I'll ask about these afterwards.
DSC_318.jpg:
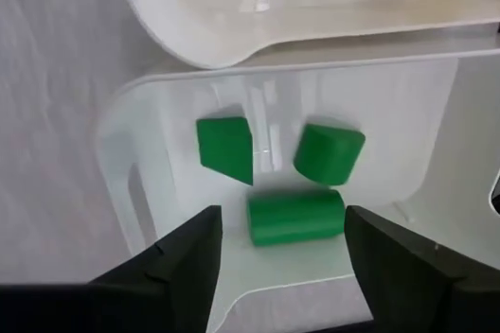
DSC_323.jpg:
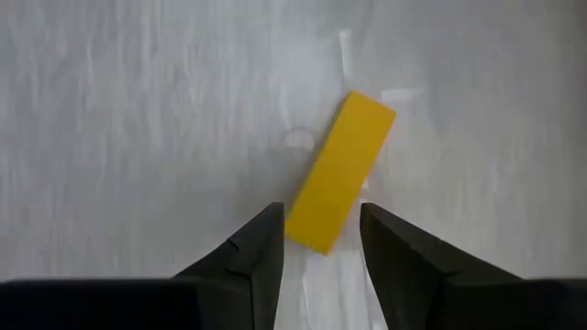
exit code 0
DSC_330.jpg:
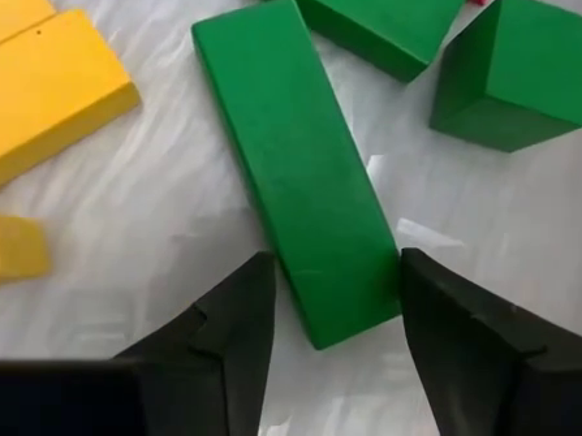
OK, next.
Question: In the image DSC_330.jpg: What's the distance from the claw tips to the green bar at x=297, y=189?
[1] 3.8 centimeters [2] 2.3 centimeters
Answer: 2

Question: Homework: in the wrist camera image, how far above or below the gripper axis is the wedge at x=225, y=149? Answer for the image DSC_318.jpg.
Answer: up by 0.2 centimeters

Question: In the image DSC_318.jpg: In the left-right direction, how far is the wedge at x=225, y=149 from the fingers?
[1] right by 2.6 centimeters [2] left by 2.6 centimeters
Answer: 2

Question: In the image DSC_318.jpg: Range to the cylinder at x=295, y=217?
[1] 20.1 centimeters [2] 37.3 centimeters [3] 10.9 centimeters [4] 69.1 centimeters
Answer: 1

